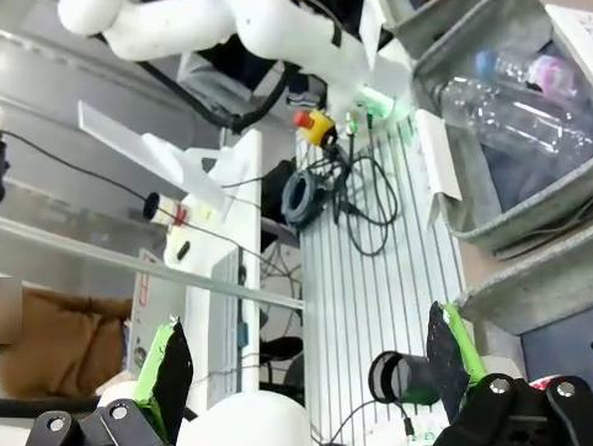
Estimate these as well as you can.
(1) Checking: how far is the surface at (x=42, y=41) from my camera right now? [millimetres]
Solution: The camera is 3446 mm from the surface at (x=42, y=41).
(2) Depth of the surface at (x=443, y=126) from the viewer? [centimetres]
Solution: About 56.2 cm from the camera.
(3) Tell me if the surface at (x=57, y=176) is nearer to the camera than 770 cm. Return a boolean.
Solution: True
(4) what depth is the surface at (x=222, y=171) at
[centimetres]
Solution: Somewhere near 131.8 cm.
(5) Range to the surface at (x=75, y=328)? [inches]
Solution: Estimated at 66.6 in.
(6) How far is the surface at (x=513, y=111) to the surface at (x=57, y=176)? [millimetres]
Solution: Best guess: 3511 mm.
